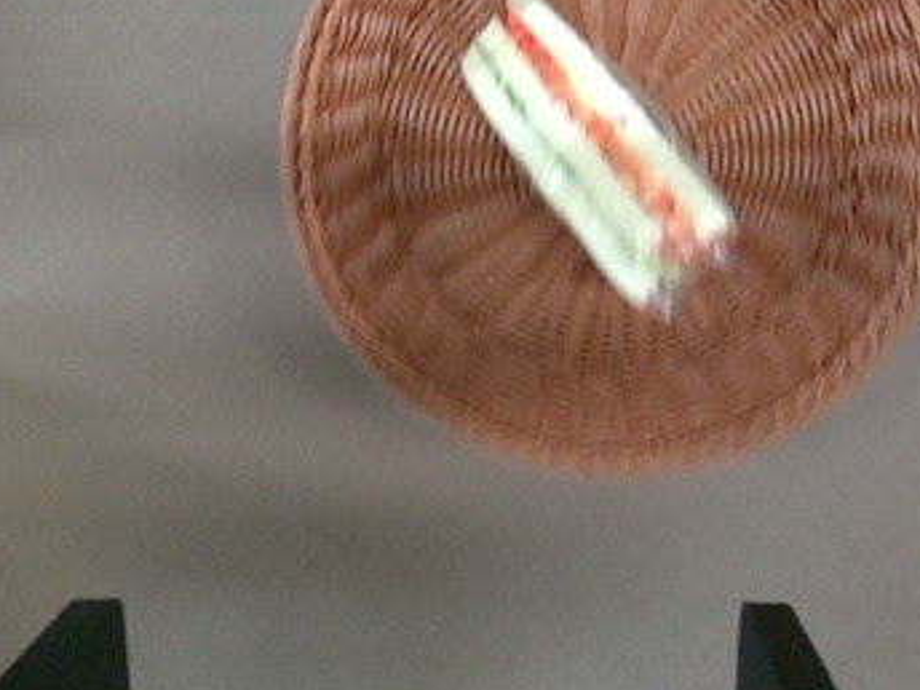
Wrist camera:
Distance from the end of the fingers to the sandwich at pixel 592,148, please.
(A) 53.7 cm
(B) 26.7 cm
-> (B) 26.7 cm
What's the lateral misalignment of the round reddish-brown wicker basket at pixel 378,271 relative to the jaws?
(A) 5.2 cm right
(B) 5.2 cm left
-> (B) 5.2 cm left
Along the approach axis only, how far from the fingertips to the round reddish-brown wicker basket at pixel 378,271?
(A) 15.8 cm
(B) 33.0 cm
(C) 69.0 cm
(D) 144.0 cm
-> (B) 33.0 cm
